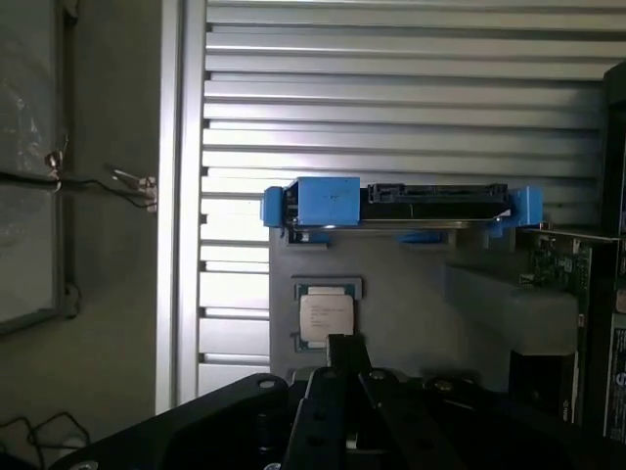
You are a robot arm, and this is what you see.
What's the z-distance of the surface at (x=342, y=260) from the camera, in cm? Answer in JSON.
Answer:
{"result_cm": 31.6}
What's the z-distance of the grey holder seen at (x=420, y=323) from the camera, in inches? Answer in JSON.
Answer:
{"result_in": 12.5}
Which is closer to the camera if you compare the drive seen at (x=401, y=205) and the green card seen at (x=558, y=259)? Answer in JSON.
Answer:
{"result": "drive"}
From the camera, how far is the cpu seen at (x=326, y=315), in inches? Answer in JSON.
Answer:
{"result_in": 12.0}
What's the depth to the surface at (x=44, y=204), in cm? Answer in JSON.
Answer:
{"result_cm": 104.6}
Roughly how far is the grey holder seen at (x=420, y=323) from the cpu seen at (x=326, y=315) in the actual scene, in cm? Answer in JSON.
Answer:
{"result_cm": 7.9}
